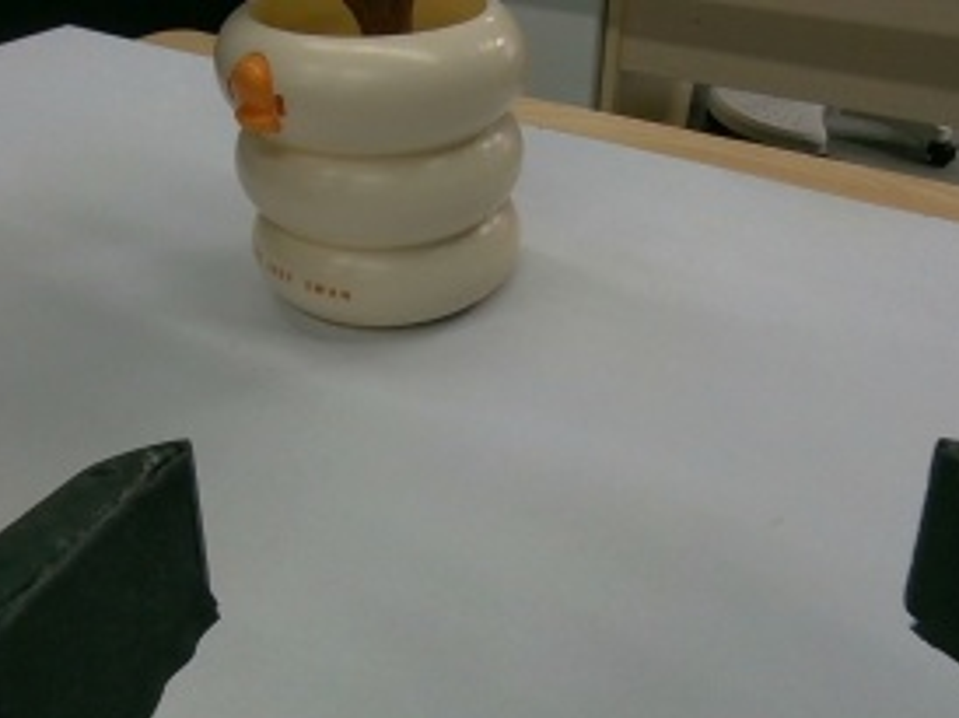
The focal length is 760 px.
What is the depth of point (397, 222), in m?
0.250
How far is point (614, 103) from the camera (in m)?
1.478
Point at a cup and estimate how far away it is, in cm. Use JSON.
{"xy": [379, 173], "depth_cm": 24.0}
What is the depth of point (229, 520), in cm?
21.5
